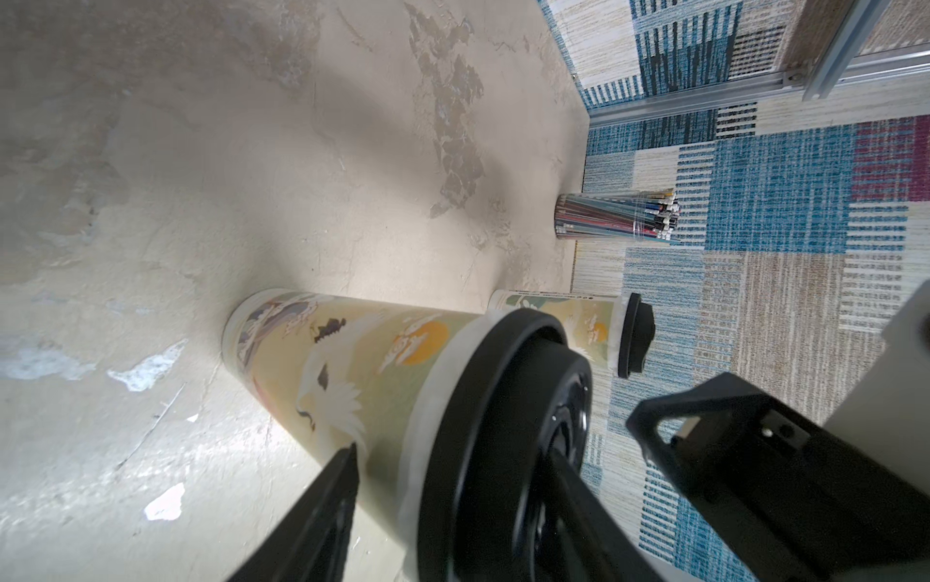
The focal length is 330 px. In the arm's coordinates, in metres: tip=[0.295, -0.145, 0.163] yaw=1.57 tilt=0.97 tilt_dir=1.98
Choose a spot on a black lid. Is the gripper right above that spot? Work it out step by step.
Black lid: at (503, 353)
Where the gripper would land: (236, 355)
Gap right in the picture ≈ 0.001 m
Gap up in the picture ≈ 0.035 m
Picture right, in the arm's axes = (cos(yaw), sin(yaw)) = (cos(1.57), sin(1.57)) = (0.001, 1.000)
Picture up, in the arm's axes = (-sin(yaw), cos(yaw)) = (-1.000, 0.001)
Move = gap right × picture right + gap up × picture up = 0.001 × (0.001, 1.000) + 0.035 × (-1.000, 0.001) = (-0.035, 0.001) m
Target = tip + move = (0.295, -0.145) + (-0.035, 0.001) = (0.260, -0.144) m
Length of the move = √((-0.035)² + 0.001²) = 0.035 m
Lined up (within 0.02 m)? 0.035 ≥ 0.02, so no
